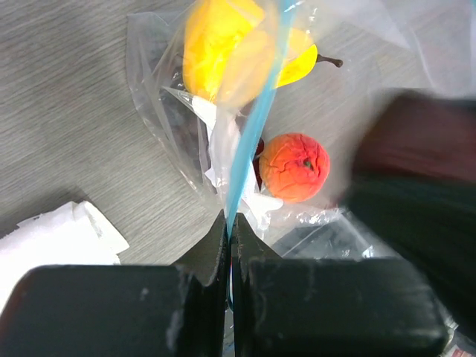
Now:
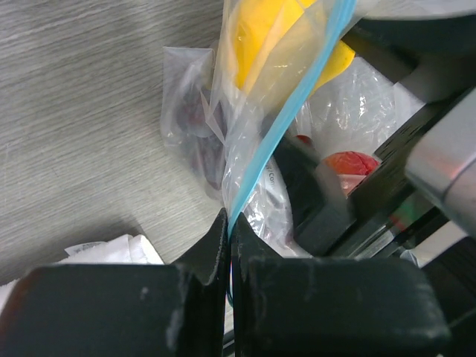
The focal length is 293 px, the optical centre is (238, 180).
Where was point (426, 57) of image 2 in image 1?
moved
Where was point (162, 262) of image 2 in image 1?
[116, 230]
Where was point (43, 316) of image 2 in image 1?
on the gripper
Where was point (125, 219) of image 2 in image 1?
[71, 190]
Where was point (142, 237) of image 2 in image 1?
[87, 203]
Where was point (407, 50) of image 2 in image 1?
moved
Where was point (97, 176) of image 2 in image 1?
[36, 151]
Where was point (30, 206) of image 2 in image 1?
out of view
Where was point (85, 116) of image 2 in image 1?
[13, 95]
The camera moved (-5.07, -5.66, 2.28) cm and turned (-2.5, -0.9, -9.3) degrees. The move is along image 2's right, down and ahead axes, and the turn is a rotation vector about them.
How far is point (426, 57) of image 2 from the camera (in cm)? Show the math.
Same point in image 1: it moved, so can't triangulate
Depth ≈ 11.4 cm
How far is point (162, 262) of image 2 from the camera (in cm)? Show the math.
Same point in image 1: (116, 230)
Lens distortion: small
Without the rotation = (116, 230) rotated by (2.5, 0.9, 9.3) degrees = (117, 197)
Disparity in y = 197 - 262 = -65 px
Pixels from centre = 197 - 180 = 17 px
Depth = (focal length · move down - pixels from centre · move ahead) / disparity = (293 · (-5.66) - 17 · 2.28) / (-65) = (-1658.38 - 38.76) / (-65) = -1697.14 / (-65) = 26.1 cm
